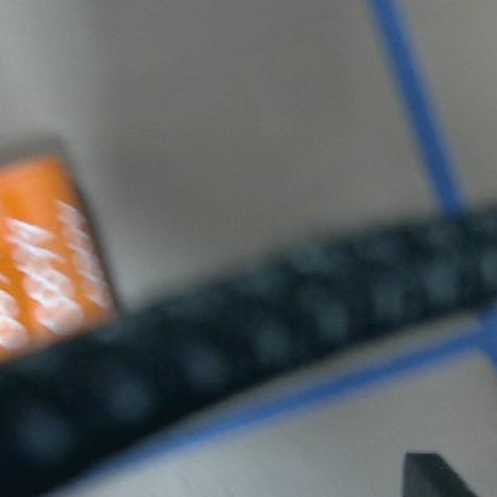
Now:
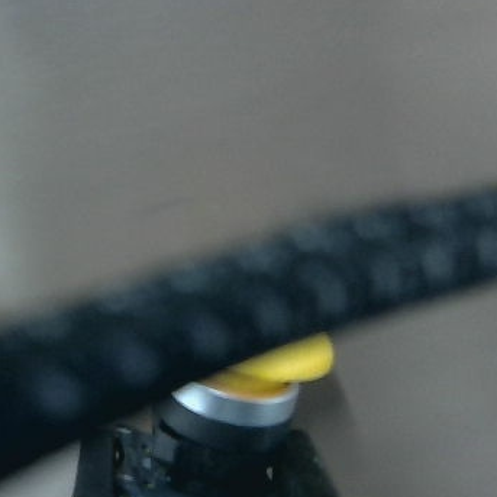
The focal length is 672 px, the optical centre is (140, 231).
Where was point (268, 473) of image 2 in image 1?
moved
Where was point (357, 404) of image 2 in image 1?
[104, 216]
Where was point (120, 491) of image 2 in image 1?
moved
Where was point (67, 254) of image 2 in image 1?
out of view
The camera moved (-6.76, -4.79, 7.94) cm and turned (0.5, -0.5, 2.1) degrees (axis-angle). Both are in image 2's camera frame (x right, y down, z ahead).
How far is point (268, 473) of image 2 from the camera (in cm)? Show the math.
In image 1: it moved, so can't triangulate
Depth ≈ 14.4 cm
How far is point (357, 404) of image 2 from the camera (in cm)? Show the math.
In image 1: (104, 216)
Lens distortion: small
Corrected for the turn = (104, 216) rotated by (-0.5, 0.5, -2.1) degrees = (109, 223)
Parallax in x = 109 - 357 = -248 px
Pixels from centre = 109 - 140 = -31 px
Depth = (focal length · move right - pixels from centre · move ahead) / parallax = (672 · (-6.76) - (-31) · 7.94) / (-248) = (-4542.72 - (-246.14)) / (-248) = -4296.58 / (-248) = 17.3 cm
